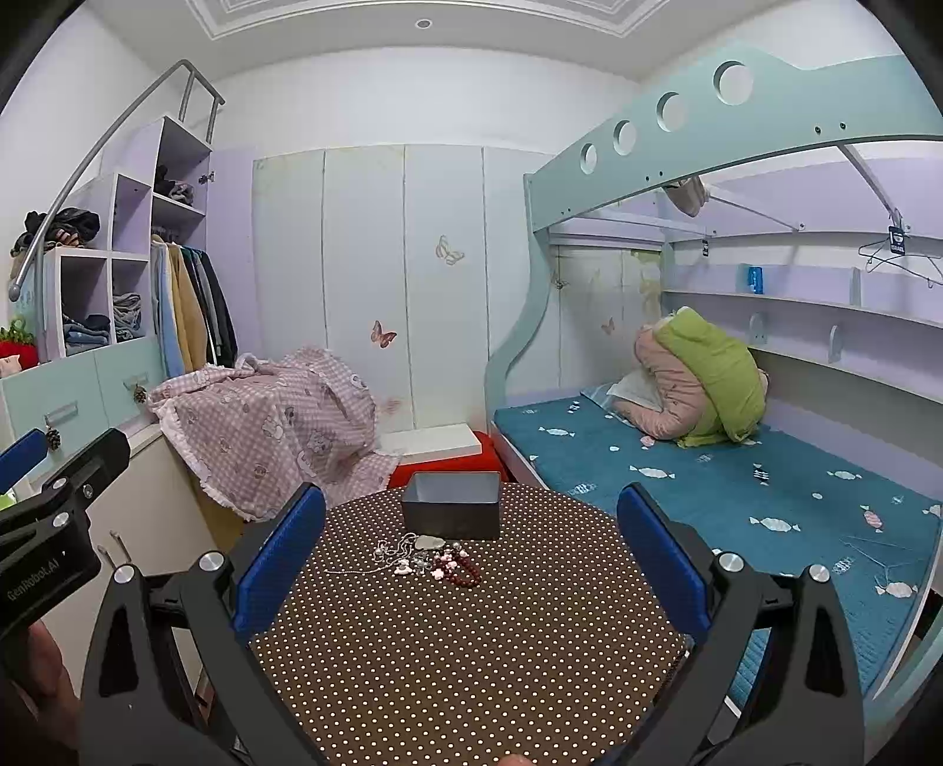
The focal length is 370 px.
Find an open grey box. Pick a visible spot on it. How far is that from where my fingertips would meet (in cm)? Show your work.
Where the fingertips would meet: at (474, 484), depth ≈ 12.9 cm
Open grey box: at (451, 507), depth ≈ 49.6 cm
Ahead = object depth − fingertip depth = 49.6 − 12.9 = 36.7 cm
Right of the fingertips ≈ -2.9 cm
Down from the fingertips ≈ 13.9 cm
Straight-line distance = √(ahead² + right² + down²) = √(36.7² + (-2.9)² + 13.9²) = 39.4 cm
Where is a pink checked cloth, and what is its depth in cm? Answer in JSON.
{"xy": [266, 429], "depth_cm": 93.4}
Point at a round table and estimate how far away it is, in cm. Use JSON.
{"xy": [472, 649], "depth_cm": 31.1}
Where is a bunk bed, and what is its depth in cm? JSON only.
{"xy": [737, 501], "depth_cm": 87.7}
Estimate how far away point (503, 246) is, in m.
1.74
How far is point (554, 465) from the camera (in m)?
1.29
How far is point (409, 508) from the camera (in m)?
0.50
